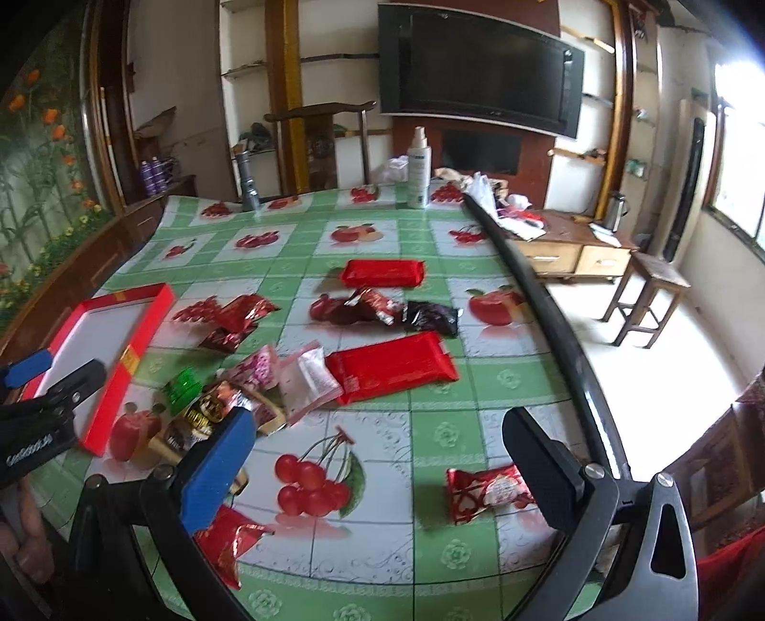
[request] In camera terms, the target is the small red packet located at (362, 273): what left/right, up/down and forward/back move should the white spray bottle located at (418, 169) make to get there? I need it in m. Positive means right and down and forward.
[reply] -0.098, 0.240, -0.156
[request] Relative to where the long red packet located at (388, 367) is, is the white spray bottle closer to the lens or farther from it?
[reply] farther
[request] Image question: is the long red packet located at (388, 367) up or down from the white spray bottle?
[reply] down
